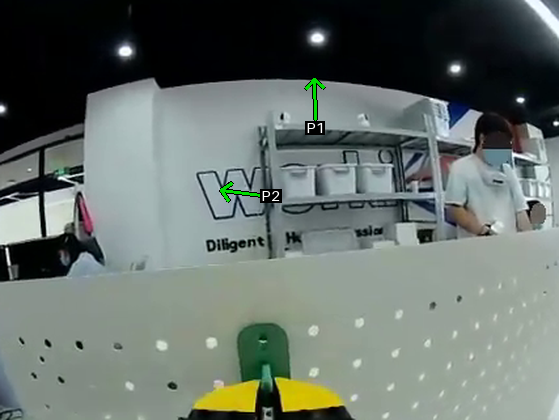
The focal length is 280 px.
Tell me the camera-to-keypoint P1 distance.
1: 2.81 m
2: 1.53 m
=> 1
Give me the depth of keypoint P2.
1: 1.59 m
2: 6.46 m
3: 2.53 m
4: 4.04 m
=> 3
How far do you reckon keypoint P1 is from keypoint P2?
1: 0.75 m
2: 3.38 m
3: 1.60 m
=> 3
